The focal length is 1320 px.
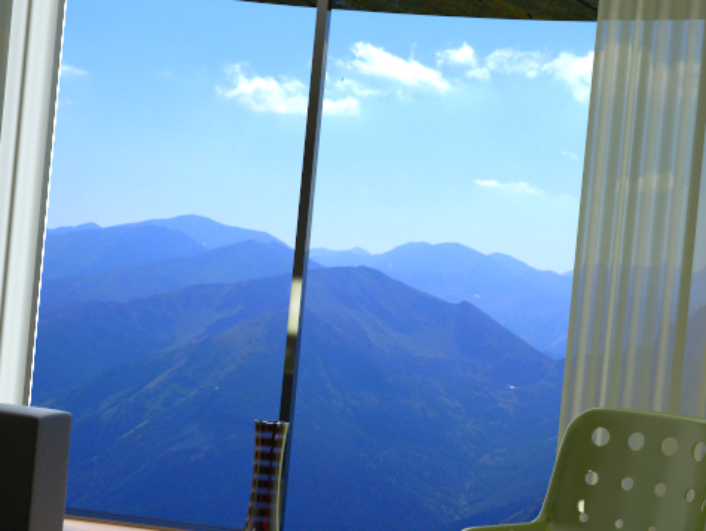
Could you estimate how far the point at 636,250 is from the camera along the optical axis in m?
5.07

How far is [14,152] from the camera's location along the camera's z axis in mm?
5410

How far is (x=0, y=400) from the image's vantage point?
5.31 meters

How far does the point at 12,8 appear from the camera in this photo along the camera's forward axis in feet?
17.8

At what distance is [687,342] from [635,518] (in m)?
1.91

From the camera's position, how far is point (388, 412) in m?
11.4

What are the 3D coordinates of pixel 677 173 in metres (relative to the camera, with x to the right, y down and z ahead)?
(1.21, -0.34, 5.06)

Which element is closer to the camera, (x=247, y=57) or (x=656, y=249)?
(x=656, y=249)

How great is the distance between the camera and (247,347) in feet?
37.7

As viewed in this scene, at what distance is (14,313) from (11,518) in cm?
243

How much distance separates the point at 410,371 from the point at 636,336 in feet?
21.3

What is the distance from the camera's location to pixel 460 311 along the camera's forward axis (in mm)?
11433

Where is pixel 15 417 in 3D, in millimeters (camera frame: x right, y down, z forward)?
(-790, 355, 3029)

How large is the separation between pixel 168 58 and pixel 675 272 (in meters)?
7.28

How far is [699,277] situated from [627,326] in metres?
0.31

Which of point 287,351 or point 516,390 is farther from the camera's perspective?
point 516,390

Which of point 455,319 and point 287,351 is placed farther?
point 455,319

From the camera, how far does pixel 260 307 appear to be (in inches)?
453

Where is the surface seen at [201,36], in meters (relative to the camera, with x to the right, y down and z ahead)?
(-1.33, -1.99, 11.54)

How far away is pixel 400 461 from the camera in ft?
37.4

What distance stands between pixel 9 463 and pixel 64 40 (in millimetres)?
8573
